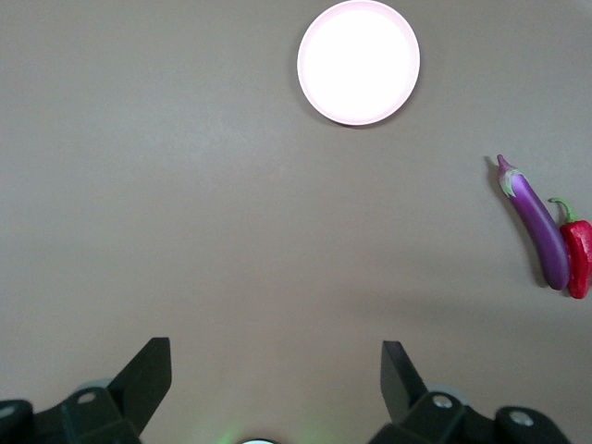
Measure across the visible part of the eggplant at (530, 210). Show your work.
Physical size ≈ 23.3 cm
Endpoints: (508, 163), (566, 285)
Size in pixels = √((566 − 508)² + (285 − 163)²) = 135 px
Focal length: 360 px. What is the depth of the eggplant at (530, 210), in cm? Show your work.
Distance from the camera = focal length × physical size ÷ size in pixels = 360 × 23.3 ÷ 135 = 62.1 cm
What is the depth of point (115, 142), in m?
0.651
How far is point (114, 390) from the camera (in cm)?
11.5
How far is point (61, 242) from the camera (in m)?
0.680
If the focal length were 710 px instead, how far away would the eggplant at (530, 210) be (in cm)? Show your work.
Distance from the camera = focal length × physical size ÷ size in pixels = 710 × 23.3 ÷ 135 = 122.5 cm
